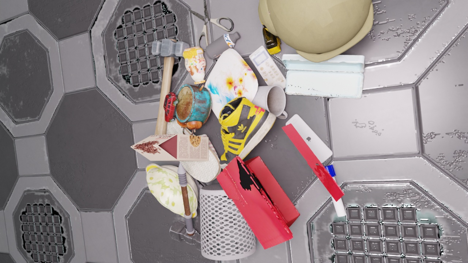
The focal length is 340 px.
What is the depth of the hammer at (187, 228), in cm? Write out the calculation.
Opposite edges: (180, 163), (199, 249)
Real size parallel to the image plane ≈ 26.1 cm
Apparent size = √((199 - 180)² + (249 - 163)²) = 88 px
Depth = focal length × real size / apparent size = 340 × 26.1 / 88 = 100.8 cm
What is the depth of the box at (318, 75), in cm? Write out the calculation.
Opposite edges: (286, 75), (364, 76)
Real size parallel to the image plane ≈ 19.7 cm
Apparent size = √((364 - 286)² + (76 - 75)²) = 78 px
Depth = focal length × real size / apparent size = 340 × 19.7 / 78 = 85.9 cm
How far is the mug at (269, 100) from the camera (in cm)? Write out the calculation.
Opposite edges: (251, 101), (286, 101)
Real size parallel to the image plane ≈ 9.4 cm
Apparent size = 286 - 251 = 35 px
Depth = focal length × real size / apparent size = 340 × 9.4 / 35 = 91.3 cm
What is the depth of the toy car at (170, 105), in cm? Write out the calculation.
Opposite edges: (173, 92), (166, 121)
Real size parallel to the image plane ≈ 9.0 cm
Apparent size = √((173 - 166)² + (121 - 92)²) = 30 px
Depth = focal length × real size / apparent size = 340 × 9.0 / 30 = 102.0 cm
